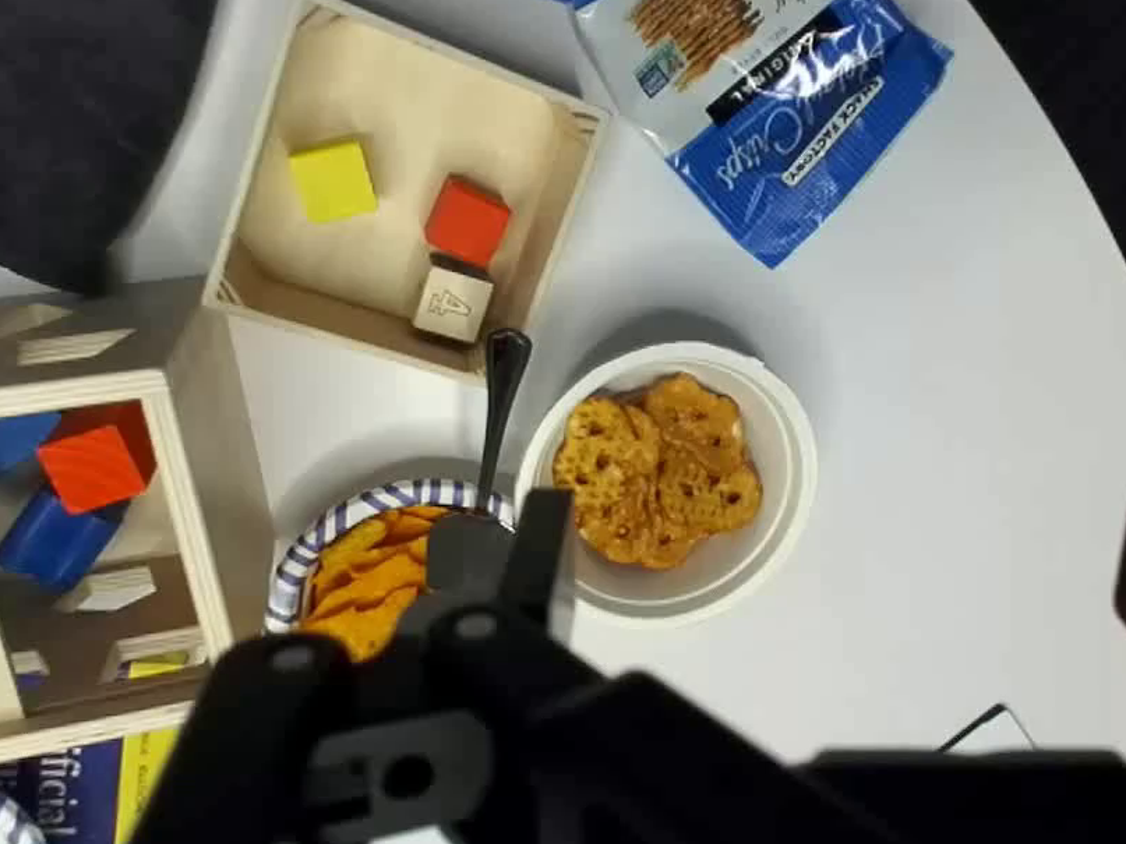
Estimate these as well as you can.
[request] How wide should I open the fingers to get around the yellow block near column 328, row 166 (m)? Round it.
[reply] For the yellow block near column 328, row 166, the width is 0.03 m.
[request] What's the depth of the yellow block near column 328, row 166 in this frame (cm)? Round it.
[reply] The yellow block near column 328, row 166 is at a depth of 43 cm.
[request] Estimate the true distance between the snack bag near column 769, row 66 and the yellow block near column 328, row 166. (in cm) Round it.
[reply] The real-world distance between the snack bag near column 769, row 66 and the yellow block near column 328, row 166 is approximately 21 cm.
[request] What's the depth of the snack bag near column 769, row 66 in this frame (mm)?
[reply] The estimated depth of the snack bag near column 769, row 66 from the camera is 482 mm.
